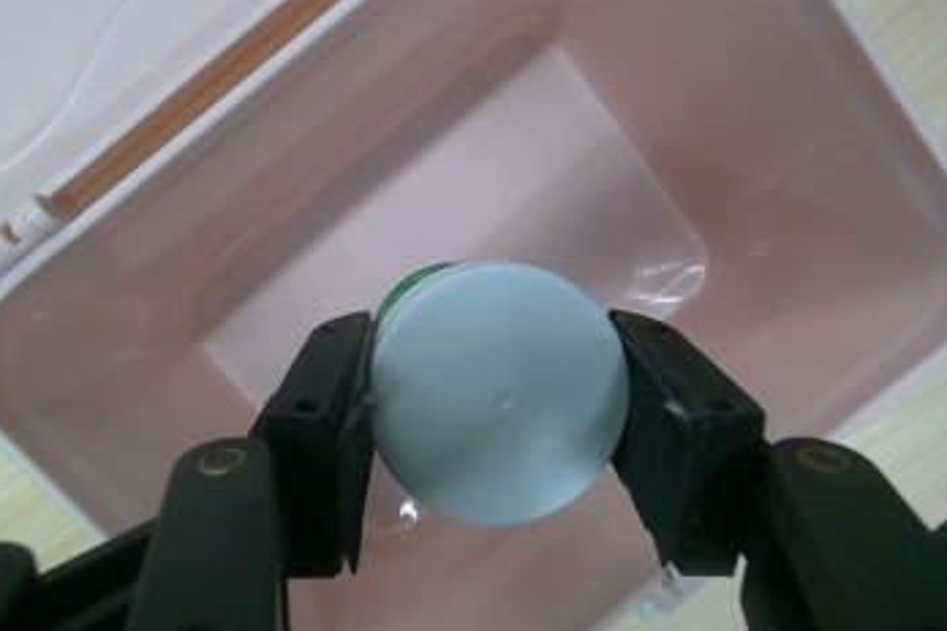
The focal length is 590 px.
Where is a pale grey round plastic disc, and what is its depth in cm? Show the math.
Position in the image: (499, 357)
Edges: (499, 265), (499, 523)
Apparent size = 523 - 265 = 258 px
Actual size: about 4.0 cm
Depth = focal length * actual size / apparent size = 590 * 4.0 / 258 = 9.1 cm
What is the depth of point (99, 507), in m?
0.143
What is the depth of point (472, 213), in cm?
25.9
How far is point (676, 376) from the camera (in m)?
0.081
